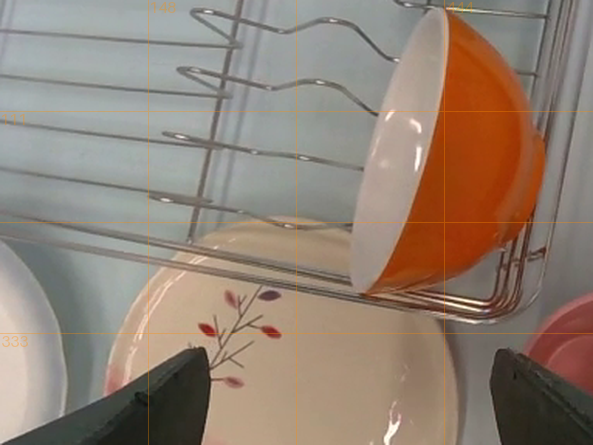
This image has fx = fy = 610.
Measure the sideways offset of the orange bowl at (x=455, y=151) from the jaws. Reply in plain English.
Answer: 1.4 inches to the right.
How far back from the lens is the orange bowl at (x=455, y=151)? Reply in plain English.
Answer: That's 7.9 inches.
